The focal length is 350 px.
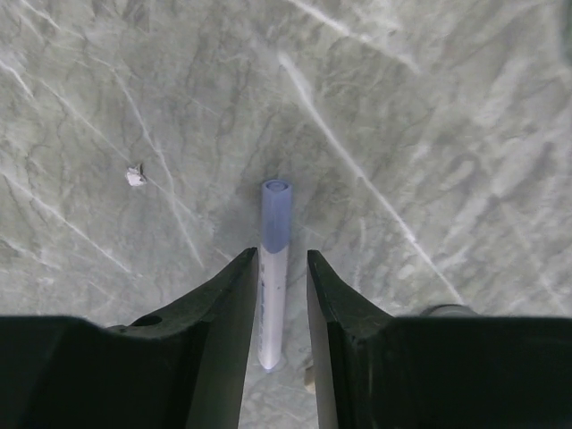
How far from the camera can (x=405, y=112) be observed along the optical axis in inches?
5.19

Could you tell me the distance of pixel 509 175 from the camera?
143mm

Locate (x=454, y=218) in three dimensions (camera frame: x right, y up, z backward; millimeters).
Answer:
(72, -3, -156)

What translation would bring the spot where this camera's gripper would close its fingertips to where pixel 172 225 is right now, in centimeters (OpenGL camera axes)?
(-5.2, 1.2, -1.7)

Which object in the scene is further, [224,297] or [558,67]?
[558,67]

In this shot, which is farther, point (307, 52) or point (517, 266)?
point (517, 266)

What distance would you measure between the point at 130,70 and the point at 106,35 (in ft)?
0.043

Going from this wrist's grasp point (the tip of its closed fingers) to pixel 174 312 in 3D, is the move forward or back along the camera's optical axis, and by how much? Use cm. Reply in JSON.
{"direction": "back", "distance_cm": 6.8}

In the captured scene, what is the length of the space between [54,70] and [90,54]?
17 mm

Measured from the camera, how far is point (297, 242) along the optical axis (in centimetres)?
16.7

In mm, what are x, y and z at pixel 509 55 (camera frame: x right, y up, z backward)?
(75, 54, -120)

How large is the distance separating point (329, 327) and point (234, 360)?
47 mm

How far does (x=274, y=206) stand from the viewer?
0.148 m

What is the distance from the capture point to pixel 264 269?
0.166m

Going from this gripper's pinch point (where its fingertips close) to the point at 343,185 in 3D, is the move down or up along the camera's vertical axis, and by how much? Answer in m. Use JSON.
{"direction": "up", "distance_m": 0.030}

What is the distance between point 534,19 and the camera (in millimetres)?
113

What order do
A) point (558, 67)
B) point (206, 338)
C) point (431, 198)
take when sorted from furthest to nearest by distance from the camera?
point (431, 198)
point (558, 67)
point (206, 338)

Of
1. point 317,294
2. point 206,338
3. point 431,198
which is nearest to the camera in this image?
point 206,338

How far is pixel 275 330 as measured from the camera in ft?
0.624

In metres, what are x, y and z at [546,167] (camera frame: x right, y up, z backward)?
(0.103, 0.018, -0.140)

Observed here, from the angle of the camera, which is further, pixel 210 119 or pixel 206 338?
pixel 210 119

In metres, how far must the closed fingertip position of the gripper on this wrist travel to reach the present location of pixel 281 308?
0.048

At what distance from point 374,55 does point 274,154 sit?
5.2 centimetres

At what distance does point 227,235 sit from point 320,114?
0.072 metres

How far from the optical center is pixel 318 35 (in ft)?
0.391

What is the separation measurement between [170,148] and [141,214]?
3.9 cm

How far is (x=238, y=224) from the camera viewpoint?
16.4 cm
